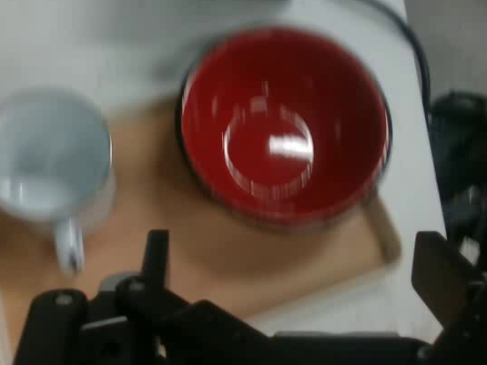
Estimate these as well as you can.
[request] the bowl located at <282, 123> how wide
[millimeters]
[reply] About 150 millimeters
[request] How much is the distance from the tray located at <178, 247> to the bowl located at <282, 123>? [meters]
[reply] About 0.133 meters
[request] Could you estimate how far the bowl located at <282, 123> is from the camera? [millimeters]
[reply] About 456 millimeters
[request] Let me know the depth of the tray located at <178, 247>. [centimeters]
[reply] About 42.5 centimeters
